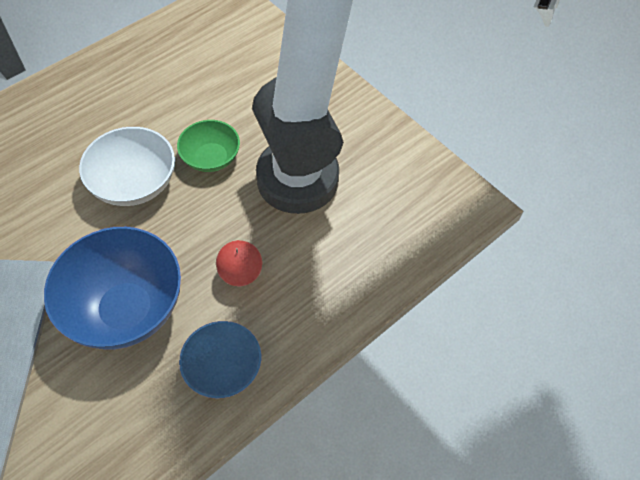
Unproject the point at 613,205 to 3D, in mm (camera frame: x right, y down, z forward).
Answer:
(861, -101, 1992)

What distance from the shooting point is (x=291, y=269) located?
97.4 centimetres

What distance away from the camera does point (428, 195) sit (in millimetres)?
1046

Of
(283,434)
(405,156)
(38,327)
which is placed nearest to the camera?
(38,327)

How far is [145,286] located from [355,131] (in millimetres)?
419

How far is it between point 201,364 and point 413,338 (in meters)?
0.960

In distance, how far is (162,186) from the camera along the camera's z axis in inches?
39.06

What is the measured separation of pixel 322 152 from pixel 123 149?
0.337m

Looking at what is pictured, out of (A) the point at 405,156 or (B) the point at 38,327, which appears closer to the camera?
(B) the point at 38,327

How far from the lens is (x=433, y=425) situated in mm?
1644

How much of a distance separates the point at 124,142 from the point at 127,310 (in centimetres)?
28.1

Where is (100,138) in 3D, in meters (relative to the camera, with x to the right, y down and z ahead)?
(-0.334, -0.154, 1.033)

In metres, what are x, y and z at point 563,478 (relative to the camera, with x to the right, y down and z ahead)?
(0.568, 0.556, 1.584)

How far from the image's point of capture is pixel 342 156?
1082mm

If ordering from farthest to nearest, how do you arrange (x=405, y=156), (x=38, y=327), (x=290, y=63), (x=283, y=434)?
(x=283, y=434), (x=405, y=156), (x=38, y=327), (x=290, y=63)

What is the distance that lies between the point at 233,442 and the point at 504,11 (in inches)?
80.84

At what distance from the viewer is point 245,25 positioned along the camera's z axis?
123.5 cm

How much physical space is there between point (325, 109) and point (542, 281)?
3.839 feet

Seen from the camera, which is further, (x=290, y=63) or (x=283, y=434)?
(x=283, y=434)

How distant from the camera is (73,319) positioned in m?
0.900

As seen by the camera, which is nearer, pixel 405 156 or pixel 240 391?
pixel 240 391

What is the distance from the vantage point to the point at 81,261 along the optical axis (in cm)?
92.8

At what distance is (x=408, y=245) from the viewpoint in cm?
99.8
